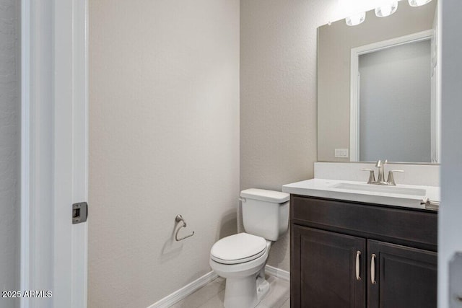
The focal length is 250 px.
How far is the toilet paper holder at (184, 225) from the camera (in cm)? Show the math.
Edge pixels: (179, 214), (179, 241)
Real size: about 19.7 cm
Size in pixels = 241 - 214 = 27 px
Depth = focal length * real size / size in pixels = 250 * 19.7 / 27 = 182.4 cm
